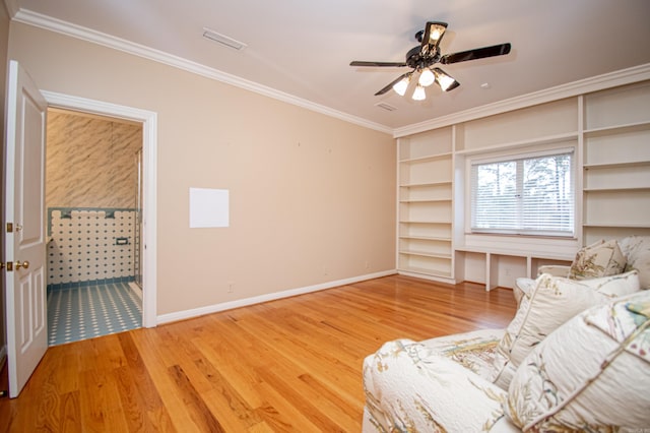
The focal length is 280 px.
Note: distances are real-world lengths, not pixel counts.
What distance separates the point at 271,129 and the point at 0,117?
252 cm

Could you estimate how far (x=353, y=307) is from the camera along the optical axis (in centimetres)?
364

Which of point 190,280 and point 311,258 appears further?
point 311,258

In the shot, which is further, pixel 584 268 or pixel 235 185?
pixel 235 185

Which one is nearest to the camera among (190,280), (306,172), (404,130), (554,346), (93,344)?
(554,346)

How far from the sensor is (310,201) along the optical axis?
432cm

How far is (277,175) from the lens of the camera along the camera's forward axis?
3941mm

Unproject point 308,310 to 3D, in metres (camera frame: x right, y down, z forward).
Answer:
(-0.21, 1.20, 3.51)

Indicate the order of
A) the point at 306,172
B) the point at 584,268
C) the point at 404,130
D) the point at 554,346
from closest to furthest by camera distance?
the point at 554,346, the point at 584,268, the point at 306,172, the point at 404,130

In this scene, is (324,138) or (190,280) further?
(324,138)

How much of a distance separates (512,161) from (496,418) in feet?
16.1

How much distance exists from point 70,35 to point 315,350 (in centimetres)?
367

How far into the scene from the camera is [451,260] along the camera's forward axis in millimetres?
5035

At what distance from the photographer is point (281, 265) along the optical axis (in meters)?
3.99

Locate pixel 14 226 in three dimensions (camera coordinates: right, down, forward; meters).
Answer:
(-2.00, 0.06, 1.78)

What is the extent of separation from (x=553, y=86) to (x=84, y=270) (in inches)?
295

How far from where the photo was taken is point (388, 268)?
220 inches

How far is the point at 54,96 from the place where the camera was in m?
2.46

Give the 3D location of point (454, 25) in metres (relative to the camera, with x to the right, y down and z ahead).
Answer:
(1.20, -1.76, 2.56)

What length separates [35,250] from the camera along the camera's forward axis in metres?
2.13

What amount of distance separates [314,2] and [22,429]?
11.3ft

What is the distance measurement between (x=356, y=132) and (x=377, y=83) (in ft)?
4.65

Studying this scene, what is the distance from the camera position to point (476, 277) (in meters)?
5.00
